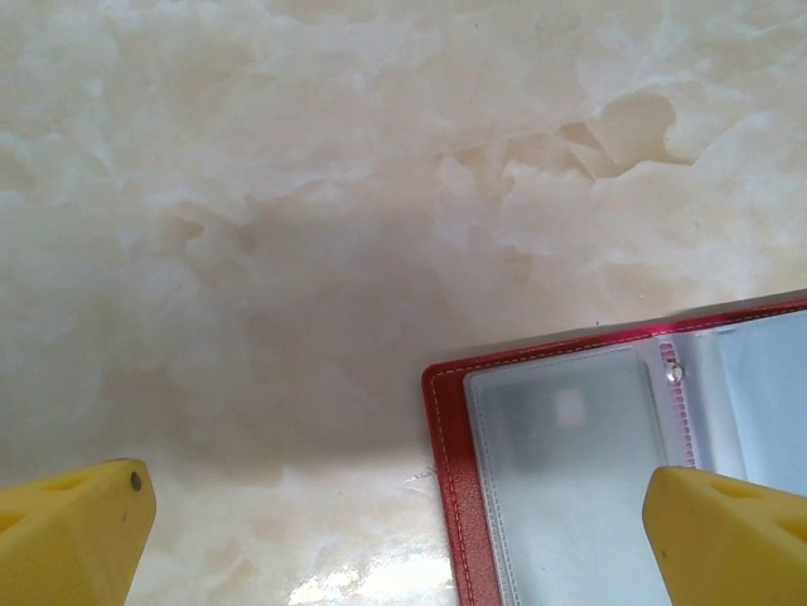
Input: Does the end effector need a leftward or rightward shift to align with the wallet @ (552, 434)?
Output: right
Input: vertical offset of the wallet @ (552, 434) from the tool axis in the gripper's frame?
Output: 3.4cm down
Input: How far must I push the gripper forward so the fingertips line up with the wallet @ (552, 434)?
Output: 5.6cm
